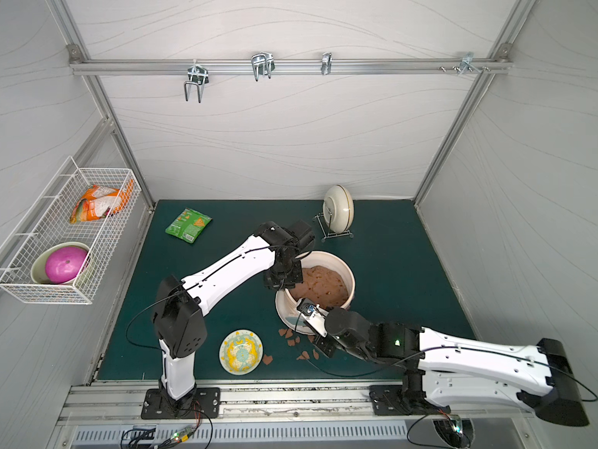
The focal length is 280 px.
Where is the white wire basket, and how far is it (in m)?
(62, 253), 0.593 m
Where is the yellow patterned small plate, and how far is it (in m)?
(241, 349), 0.831 m
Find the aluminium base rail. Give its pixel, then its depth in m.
(84, 403), 0.762 m
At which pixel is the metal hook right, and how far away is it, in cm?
(466, 61), 78.3 cm
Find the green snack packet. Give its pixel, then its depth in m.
(188, 226), 1.114 m
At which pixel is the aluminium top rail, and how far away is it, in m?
(179, 68), 0.794 m
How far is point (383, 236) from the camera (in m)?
1.121
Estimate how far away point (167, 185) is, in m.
1.202
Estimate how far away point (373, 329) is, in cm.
55.3
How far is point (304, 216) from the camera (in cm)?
116.5
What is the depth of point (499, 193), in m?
0.831
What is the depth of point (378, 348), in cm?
53.2
